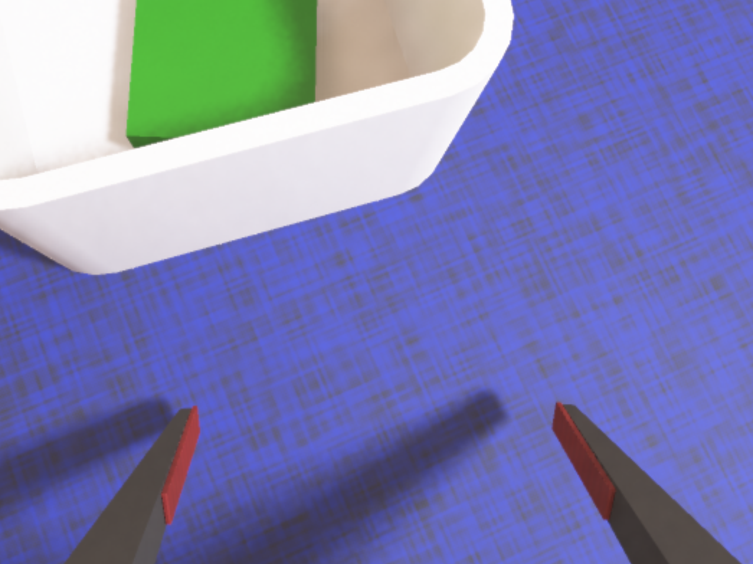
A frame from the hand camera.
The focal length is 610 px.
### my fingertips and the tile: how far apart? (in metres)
around 0.096 m

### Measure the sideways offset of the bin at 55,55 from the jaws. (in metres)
left by 0.081 m

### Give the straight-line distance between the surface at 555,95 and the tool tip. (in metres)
around 0.100 m

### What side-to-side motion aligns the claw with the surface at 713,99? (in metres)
right by 0.095 m

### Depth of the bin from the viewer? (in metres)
around 0.158 m

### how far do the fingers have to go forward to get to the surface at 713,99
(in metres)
around 0.060 m

